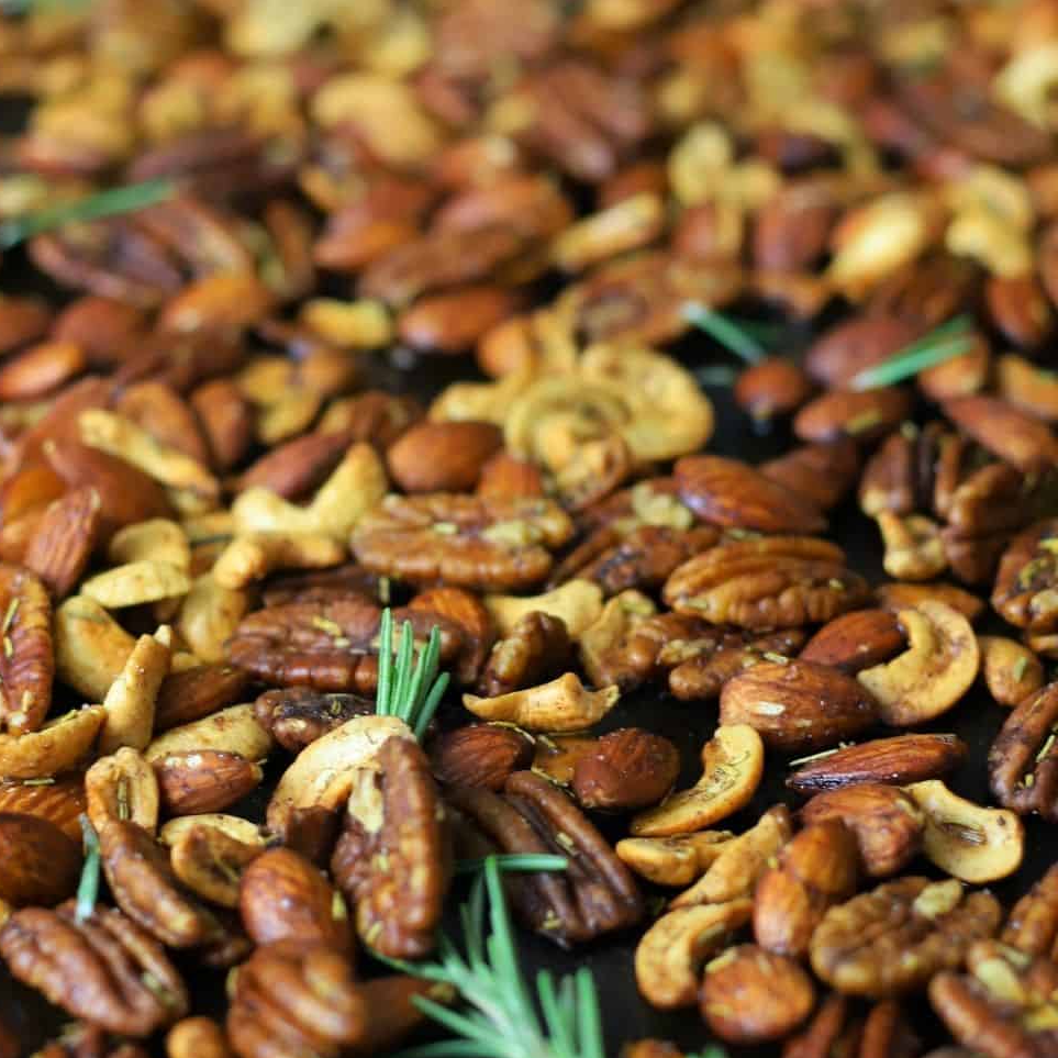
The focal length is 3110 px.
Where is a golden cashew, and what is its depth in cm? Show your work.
Location: (546, 705)
Opposite edges: (467, 709), (614, 703)
Apparent size = √((614 − 467)² + (709 − 703)²) = 147 px
Real size ≈ 1.9 cm
Depth = focal length × real size / apparent size = 3110 × 1.9 / 147 = 40.2 cm
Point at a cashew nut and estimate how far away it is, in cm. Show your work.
Location: (713, 788)
Opposite edges: (635, 835), (760, 741)
Apparent size = √((760 − 635)² + (835 − 741)²) = 156 px
Real size ≈ 2.0 cm
Depth = focal length × real size / apparent size = 3110 × 2.0 / 156 = 39.9 cm
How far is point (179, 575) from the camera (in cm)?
41.7
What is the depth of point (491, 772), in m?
0.386
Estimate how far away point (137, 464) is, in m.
0.440
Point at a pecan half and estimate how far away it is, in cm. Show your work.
Location: (394, 852)
Opposite edges: (394, 736), (394, 958)
Apparent size = 958 − 736 = 222 px
Real size ≈ 2.6 cm
Depth = focal length × real size / apparent size = 3110 × 2.6 / 222 = 36.4 cm
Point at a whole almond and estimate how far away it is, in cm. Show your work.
Location: (882, 763)
Opposite edges: (788, 778), (966, 748)
Apparent size = √((966 − 788)² + (778 − 748)²) = 181 px
Real size ≈ 2.3 cm
Depth = focal length × real size / apparent size = 3110 × 2.3 / 181 = 39.5 cm
